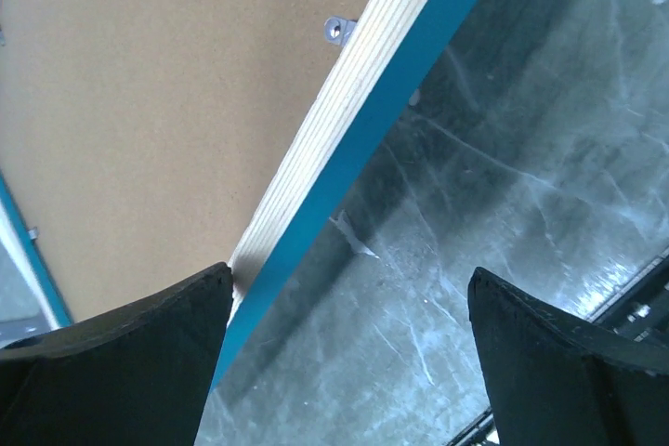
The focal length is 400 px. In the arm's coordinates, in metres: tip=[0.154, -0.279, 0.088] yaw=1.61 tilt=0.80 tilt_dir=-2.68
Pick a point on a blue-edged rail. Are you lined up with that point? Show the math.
Blue-edged rail: at (346, 102)
Where the gripper would land if lowered vertically: (412, 235)
Error right in the picture ≈ 0.011 m (as if seen from straight overhead; perspective puts the point's pixel left of the landing spot)
Error up in the picture ≈ 0.058 m
Picture right, in the arm's axes = (cos(yaw), sin(yaw)) = (cos(1.61), sin(1.61)) = (-0.039, 0.999)
Picture up, in the arm's axes = (-sin(yaw), cos(yaw)) = (-0.999, -0.039)
Move = error right * picture right + error up * picture up = 0.011 * (-0.039, 0.999) + 0.058 * (-0.999, -0.039) = (-0.058, 0.009) m
New position = tip + move = (0.154, -0.279) + (-0.058, 0.009) = (0.096, -0.270) m
Length of the move = sqrt((-0.058)^2 + 0.009^2) = 0.059 m
Lined up (within 0.02 m)? 0.059 >= 0.02, so no
